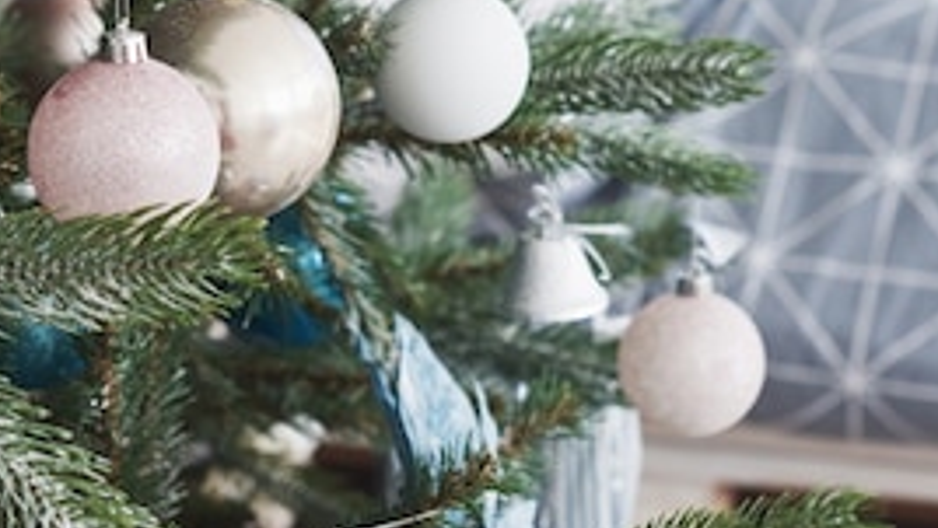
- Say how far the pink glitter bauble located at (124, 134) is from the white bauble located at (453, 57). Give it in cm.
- Roughly 23.3 cm in a straight line.
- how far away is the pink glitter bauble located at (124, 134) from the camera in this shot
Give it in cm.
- The camera is 149.9 cm from the pink glitter bauble located at (124, 134).
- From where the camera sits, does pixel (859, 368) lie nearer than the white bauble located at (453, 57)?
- No
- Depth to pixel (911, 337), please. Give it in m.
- 2.736 m or so.
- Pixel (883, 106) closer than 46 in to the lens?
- No
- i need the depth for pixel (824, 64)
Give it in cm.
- The camera is 287.5 cm from pixel (824, 64).
